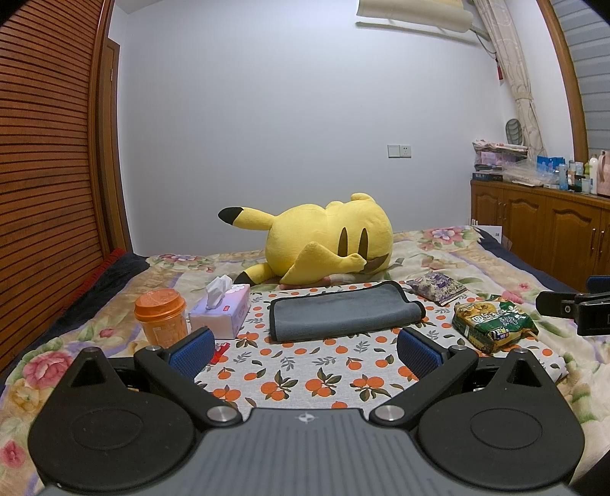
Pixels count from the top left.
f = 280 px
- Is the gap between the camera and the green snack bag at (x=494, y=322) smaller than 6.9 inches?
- No.
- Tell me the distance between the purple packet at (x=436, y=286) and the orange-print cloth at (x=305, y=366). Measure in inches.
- 14.4 inches.
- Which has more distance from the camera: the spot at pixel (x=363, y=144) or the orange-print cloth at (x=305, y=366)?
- The spot at pixel (x=363, y=144).
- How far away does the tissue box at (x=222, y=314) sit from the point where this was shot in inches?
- 19.7 inches.
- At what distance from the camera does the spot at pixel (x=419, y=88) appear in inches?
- 64.1 inches.
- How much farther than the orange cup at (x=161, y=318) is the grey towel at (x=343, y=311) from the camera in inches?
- 8.6 inches.
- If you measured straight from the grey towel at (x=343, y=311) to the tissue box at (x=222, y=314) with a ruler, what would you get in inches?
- 9.5 inches.
